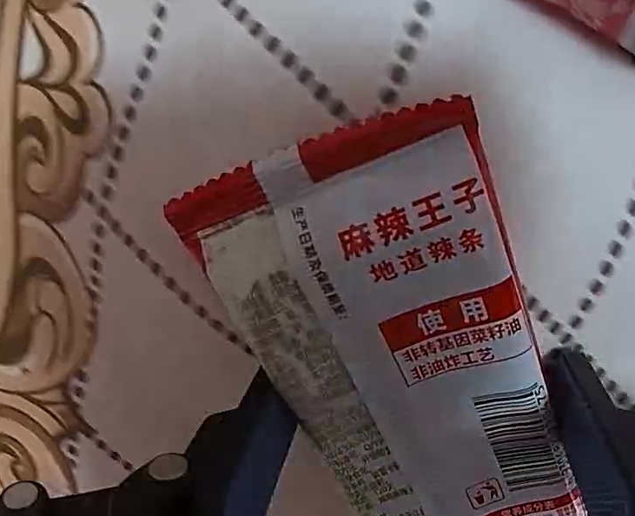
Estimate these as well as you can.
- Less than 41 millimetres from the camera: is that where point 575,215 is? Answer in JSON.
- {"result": false}
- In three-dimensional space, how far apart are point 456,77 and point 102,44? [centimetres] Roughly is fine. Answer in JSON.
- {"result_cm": 7}
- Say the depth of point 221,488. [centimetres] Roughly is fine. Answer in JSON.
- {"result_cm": 7}
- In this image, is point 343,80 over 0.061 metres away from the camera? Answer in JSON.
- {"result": true}
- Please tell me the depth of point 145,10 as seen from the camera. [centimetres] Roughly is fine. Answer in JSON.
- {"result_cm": 9}
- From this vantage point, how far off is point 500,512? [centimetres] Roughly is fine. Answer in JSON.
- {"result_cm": 10}
